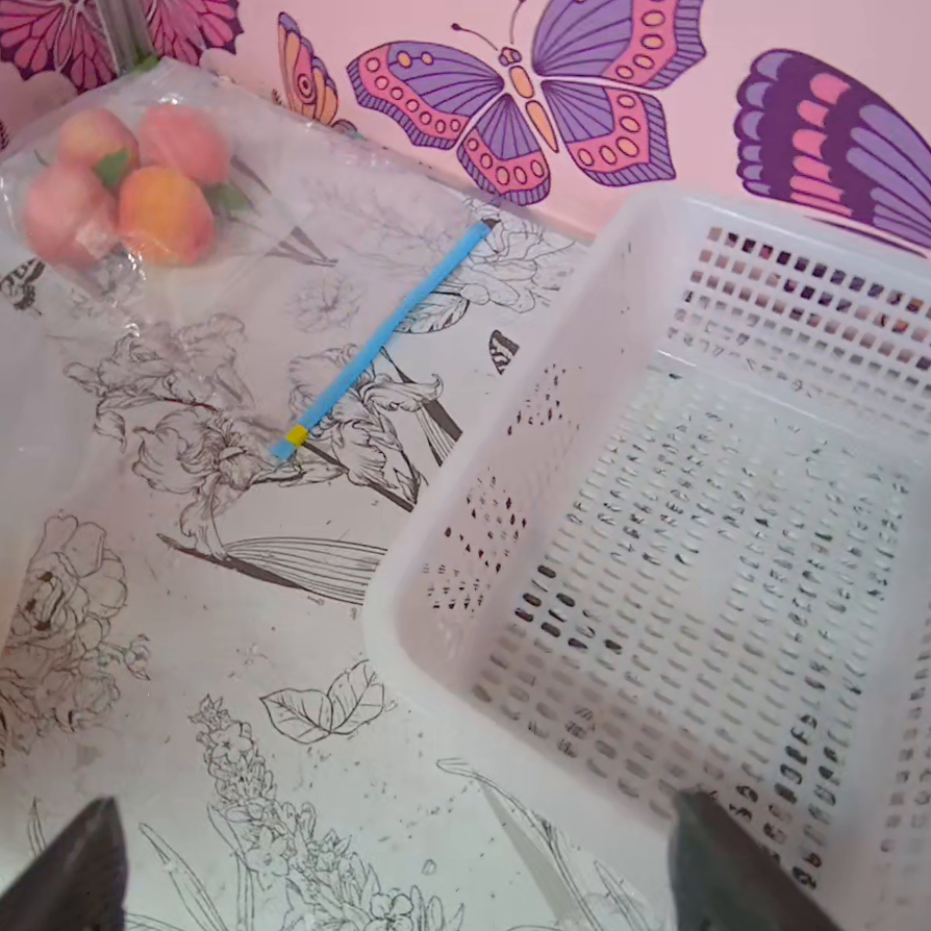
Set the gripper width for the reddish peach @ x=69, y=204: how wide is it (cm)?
Approx. 6.4 centimetres
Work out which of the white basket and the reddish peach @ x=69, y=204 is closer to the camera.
The white basket
